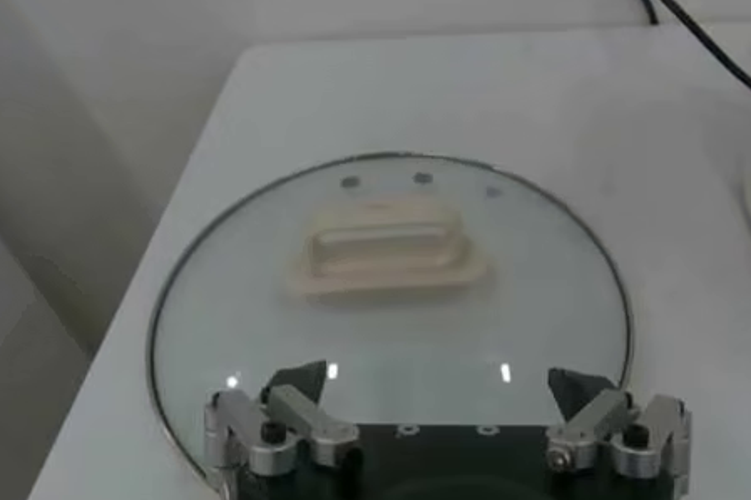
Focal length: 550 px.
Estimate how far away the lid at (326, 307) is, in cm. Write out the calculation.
True size ≈ 28.3 cm
Opposite edges: (151, 331), (612, 269)
Apparent size = √((612 − 151)² + (331 − 269)²) = 465 px
Depth = focal length × true size ÷ apparent size = 550 × 28.3 ÷ 465 = 33.5 cm
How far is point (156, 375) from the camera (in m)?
0.303
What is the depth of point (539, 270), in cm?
34.6
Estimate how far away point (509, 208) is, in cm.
39.0
